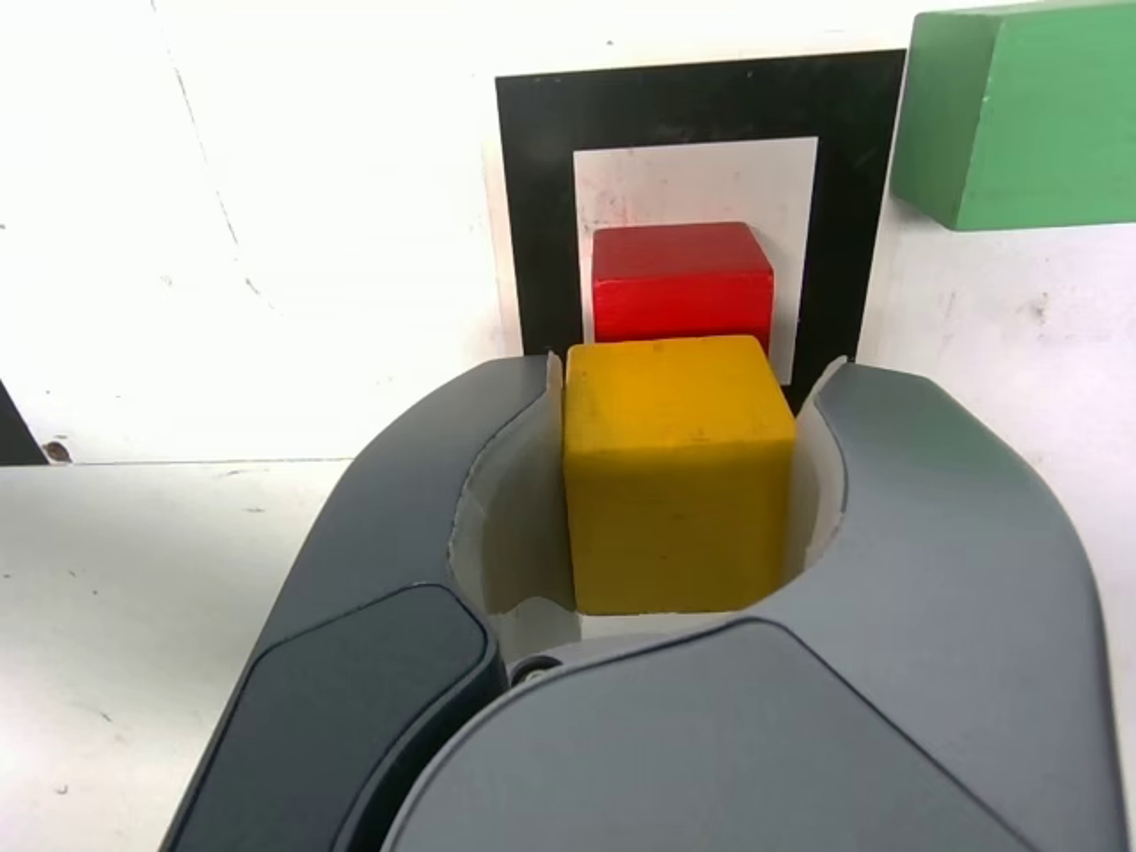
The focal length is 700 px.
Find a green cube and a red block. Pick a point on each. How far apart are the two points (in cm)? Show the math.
Green cube: at (1016, 137), depth ≈ 13.3 cm
Red block: at (664, 279), depth ≈ 15.1 cm
Gap in the image plane ≈ 7.0 cm
Depth gap = 15.1 - 13.3 = 1.8 cm
Total distance = √(gap in the image plane² + depth gap²) = √(7.0² + 1.8²) = 7.2 cm
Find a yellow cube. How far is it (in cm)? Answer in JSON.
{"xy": [677, 425], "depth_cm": 11.8}
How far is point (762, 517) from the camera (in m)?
0.118
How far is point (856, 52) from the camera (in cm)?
16.2
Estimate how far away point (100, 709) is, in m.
0.311
